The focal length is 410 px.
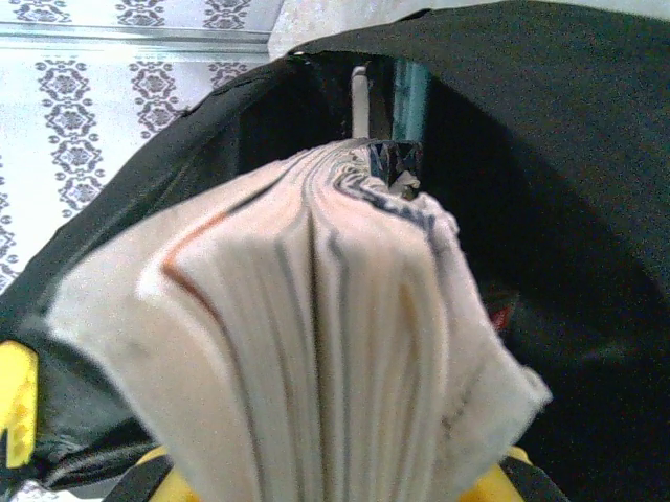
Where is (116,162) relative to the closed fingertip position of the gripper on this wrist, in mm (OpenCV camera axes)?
(-362, -189, 583)

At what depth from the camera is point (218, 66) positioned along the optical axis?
753 mm

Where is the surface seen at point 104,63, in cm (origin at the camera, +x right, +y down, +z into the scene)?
(-38.5, -32.1, 67.9)

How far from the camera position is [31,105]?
636 mm

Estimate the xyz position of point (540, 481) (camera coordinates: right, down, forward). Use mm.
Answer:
(29, 32, 58)

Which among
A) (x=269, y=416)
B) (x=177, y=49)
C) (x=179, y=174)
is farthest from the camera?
(x=177, y=49)

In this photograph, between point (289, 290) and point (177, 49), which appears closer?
point (289, 290)

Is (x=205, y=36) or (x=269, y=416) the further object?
(x=205, y=36)

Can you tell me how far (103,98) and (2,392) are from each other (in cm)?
63.2

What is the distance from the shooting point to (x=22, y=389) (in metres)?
0.191

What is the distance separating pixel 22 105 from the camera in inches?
24.85

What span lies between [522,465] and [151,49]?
81.7 centimetres

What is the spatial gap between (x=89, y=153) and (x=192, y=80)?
0.714ft

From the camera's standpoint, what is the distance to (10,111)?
625 millimetres

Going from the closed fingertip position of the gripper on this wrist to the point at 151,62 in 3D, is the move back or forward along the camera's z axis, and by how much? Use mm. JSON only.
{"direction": "forward", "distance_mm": 615}

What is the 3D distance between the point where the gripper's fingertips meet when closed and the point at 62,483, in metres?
0.223

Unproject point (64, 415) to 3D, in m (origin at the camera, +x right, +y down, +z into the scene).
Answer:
(-0.147, 0.087, 0.221)

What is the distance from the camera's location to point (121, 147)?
0.682 m

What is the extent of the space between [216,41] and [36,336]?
2.247 feet

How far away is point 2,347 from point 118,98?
0.617 meters

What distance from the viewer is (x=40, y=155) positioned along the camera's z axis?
0.636 meters

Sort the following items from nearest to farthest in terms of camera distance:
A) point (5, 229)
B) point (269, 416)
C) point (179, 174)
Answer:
point (269, 416) → point (179, 174) → point (5, 229)

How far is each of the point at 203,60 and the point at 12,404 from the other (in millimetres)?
705

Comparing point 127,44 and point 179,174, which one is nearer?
point 179,174

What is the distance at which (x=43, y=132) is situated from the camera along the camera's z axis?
0.639 meters

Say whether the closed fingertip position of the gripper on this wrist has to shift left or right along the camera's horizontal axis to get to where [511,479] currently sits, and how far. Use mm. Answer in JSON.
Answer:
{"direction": "right", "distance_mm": 24}

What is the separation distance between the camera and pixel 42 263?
20.5cm
